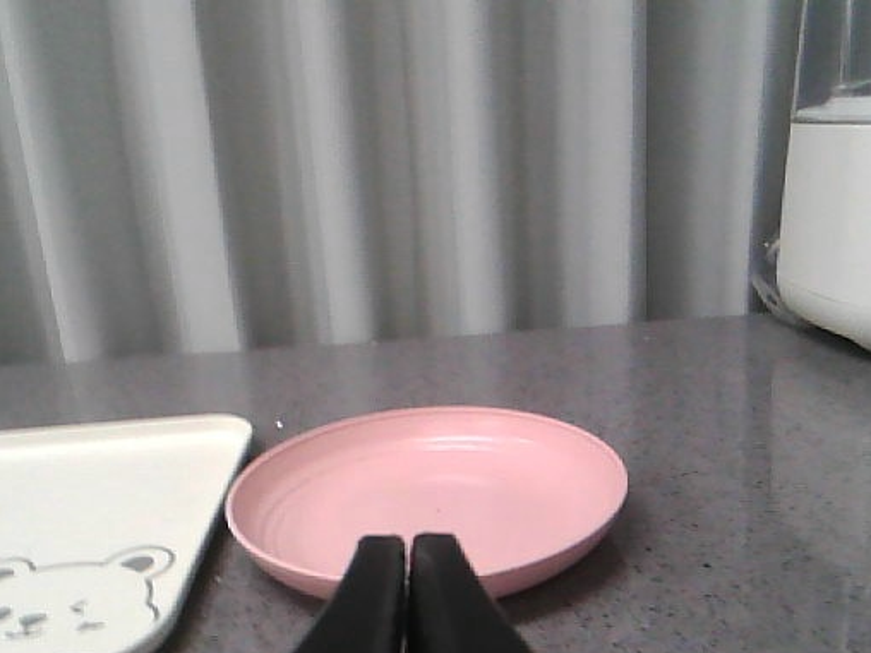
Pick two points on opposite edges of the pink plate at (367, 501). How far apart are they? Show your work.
Actual span: about 18.6 cm
Opposite edges: (227, 503), (623, 499)
Span in the image = sqrt((623 - 227)^2 + (503 - 499)^2) = 396 px
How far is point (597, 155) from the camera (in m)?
0.748
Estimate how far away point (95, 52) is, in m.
0.742
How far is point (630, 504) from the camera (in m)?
0.436
